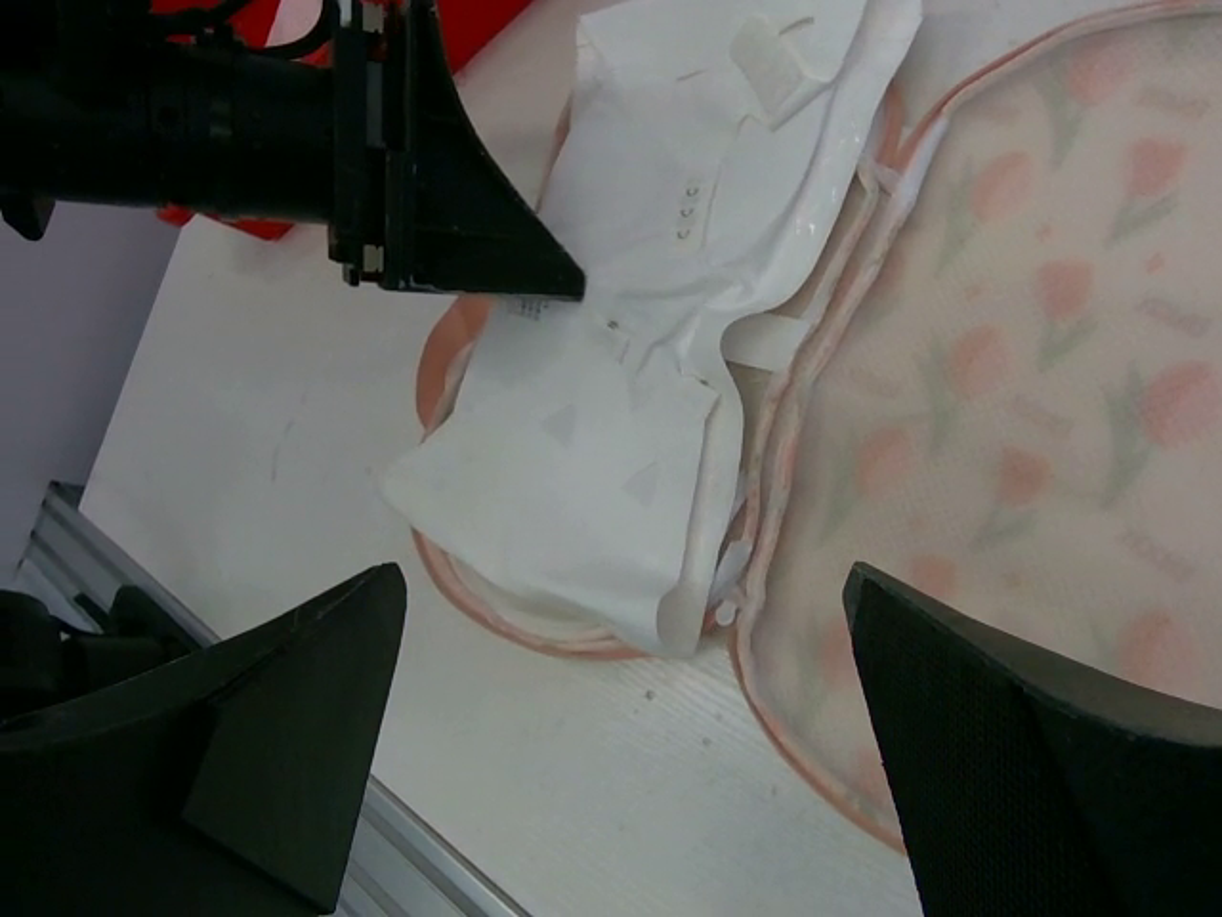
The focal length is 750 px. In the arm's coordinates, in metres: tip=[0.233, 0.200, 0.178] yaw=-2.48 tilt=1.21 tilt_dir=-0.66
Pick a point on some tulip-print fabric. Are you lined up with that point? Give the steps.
Tulip-print fabric: pixel (1007, 444)
Going straight down, the gripper lands at: (859, 612)
Error right in the picture ≈ 0.057 m
Error up in the picture ≈ 0.057 m
Picture right, in the arm's axes = (cos(yaw), sin(yaw)) = (cos(-2.48), sin(-2.48)) = (-0.789, -0.614)
Picture up, in the arm's axes = (-sin(yaw), cos(yaw)) = (0.614, -0.789)
Move = error right * picture right + error up * picture up = 0.057 * (-0.789, -0.614) + 0.057 * (0.614, -0.789) = (-0.010, -0.080) m
Target = tip + move = (0.233, 0.200) + (-0.010, -0.080) = (0.223, 0.120) m
Distance to move = sqrt((-0.010)^2 + (-0.080)^2) = 0.081 m
Lined up (within 0.02 m)? 0.081 >= 0.02, so no
